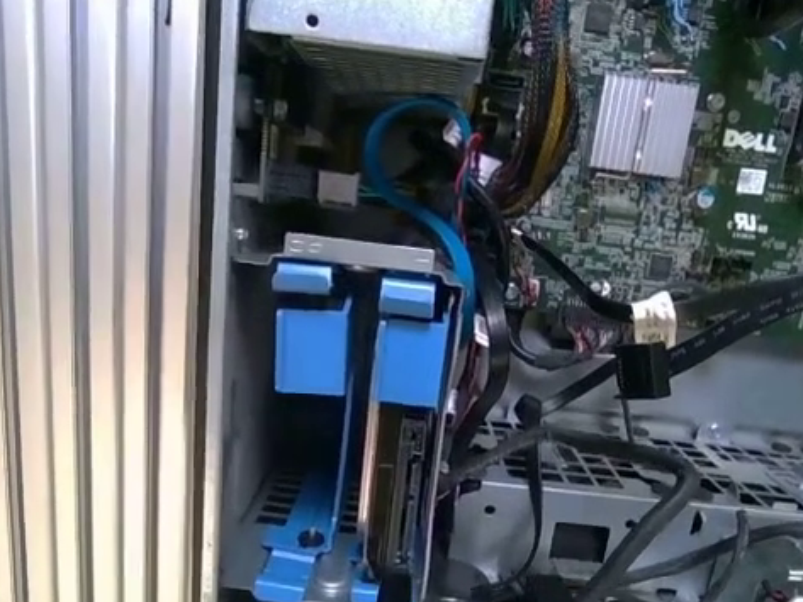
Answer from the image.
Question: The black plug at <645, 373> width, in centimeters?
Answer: 1.3 centimeters

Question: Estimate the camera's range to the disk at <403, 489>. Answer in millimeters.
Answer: 223 millimeters

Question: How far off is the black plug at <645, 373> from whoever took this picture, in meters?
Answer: 0.163 meters

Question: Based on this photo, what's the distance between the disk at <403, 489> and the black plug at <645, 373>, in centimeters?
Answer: 9.3 centimeters

